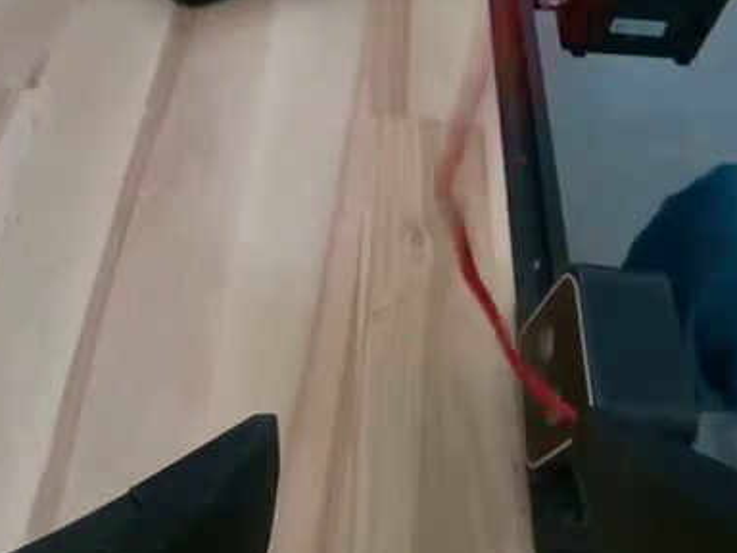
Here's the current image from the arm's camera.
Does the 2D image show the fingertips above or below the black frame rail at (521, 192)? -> In the 2D image, the fingertips are below the black frame rail at (521, 192).
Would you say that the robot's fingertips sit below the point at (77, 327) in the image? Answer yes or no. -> Yes.
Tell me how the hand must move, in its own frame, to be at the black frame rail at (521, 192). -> Measured from the fingertips in the end effector's frame, the black frame rail at (521, 192) lies 1.7 inches right, 1.0 inches up and 5.6 inches forward.
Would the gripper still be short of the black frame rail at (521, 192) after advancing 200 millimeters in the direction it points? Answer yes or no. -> no
